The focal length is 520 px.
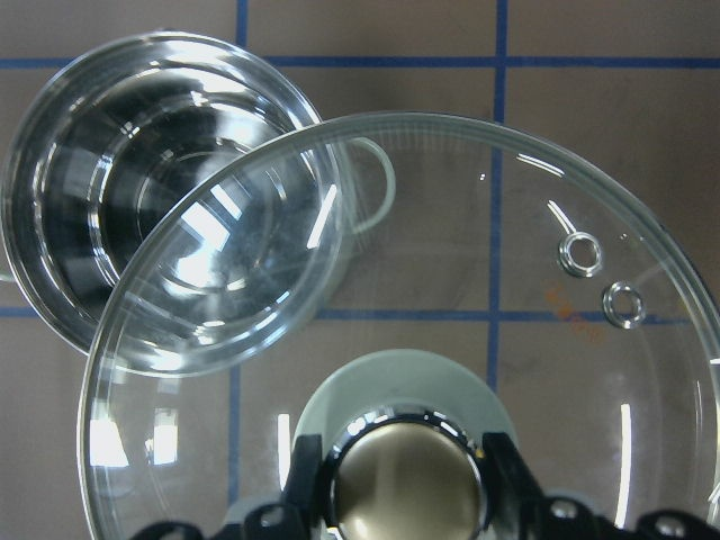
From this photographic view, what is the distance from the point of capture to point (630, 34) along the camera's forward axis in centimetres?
47.0

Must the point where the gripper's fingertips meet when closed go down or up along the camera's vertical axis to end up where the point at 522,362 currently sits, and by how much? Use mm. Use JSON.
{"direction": "down", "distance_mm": 29}

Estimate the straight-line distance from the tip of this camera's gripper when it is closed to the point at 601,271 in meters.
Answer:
0.115

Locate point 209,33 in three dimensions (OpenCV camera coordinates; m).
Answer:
(-0.145, -0.216, 0.480)

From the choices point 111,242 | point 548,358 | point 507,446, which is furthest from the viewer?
point 548,358

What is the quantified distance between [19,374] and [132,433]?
0.372 metres

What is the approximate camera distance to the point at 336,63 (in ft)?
1.567

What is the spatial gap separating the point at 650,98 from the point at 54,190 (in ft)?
1.652

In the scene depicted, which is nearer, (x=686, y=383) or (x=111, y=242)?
(x=686, y=383)

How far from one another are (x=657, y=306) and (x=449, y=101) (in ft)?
1.069

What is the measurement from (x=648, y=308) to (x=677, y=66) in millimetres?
377

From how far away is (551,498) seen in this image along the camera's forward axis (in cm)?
11.5

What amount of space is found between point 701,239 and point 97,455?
0.504 meters

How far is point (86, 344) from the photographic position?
0.359 meters

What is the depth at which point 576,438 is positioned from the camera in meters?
0.459

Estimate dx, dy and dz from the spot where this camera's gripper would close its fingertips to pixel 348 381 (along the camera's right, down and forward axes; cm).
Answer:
(-1.7, -2.4, 0.2)

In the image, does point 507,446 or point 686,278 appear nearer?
point 507,446

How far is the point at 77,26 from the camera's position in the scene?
483 millimetres

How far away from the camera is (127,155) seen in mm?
413

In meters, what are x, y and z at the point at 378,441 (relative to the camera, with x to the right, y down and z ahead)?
(0.003, 0.046, 0.135)

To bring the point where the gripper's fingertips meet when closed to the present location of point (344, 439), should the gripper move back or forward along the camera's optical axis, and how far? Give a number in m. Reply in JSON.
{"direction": "back", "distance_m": 0.021}

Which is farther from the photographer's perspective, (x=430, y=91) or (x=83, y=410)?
(x=430, y=91)

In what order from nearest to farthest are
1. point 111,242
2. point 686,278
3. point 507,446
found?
1. point 507,446
2. point 686,278
3. point 111,242

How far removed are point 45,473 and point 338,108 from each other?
0.445 metres

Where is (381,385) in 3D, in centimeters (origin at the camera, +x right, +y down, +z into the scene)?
(0.5, 3.6, 15.9)

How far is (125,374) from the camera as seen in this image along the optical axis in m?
0.205

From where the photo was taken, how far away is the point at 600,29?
47.1 centimetres
